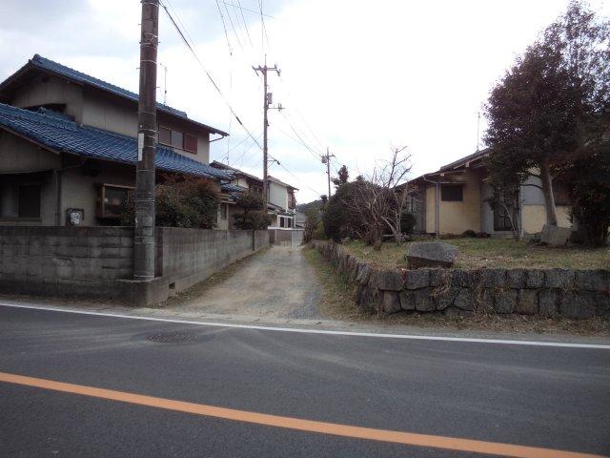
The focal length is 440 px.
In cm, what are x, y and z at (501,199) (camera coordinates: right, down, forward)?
(749, -111, 1666)

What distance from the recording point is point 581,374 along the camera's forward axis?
459 centimetres

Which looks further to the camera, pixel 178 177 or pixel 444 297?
pixel 178 177

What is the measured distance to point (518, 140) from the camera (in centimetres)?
1152

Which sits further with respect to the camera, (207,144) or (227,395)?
(207,144)

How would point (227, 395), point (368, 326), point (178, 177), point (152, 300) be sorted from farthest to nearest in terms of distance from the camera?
point (178, 177) → point (152, 300) → point (368, 326) → point (227, 395)

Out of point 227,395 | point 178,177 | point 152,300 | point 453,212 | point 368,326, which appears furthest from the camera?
point 453,212

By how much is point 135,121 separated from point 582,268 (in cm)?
1558

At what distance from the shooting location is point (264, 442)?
3125 mm

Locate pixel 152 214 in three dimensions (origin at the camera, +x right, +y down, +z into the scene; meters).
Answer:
(-3.15, -0.30, 9.01)

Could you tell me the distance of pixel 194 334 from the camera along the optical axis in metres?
6.42

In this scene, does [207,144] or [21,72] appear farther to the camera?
[207,144]

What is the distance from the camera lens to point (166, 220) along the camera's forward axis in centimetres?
1088

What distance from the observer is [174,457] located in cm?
290

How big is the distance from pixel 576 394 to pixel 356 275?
5.47 meters

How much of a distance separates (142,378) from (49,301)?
592 cm

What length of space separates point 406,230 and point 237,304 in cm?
1163

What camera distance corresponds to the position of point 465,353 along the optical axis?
5.42 m

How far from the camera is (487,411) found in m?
3.69

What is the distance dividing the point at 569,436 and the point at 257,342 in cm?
380

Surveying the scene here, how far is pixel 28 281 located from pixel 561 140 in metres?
13.0

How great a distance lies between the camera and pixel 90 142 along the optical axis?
1293 cm

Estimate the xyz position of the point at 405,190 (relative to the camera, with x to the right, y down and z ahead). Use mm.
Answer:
(3379, -1297, 14703)
